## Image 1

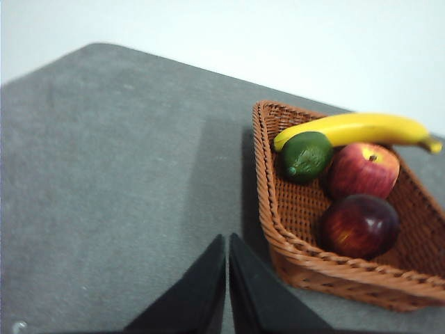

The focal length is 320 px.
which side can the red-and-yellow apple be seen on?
right
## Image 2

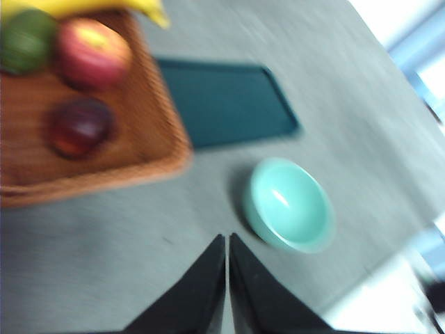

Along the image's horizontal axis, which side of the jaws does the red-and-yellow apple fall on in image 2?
left
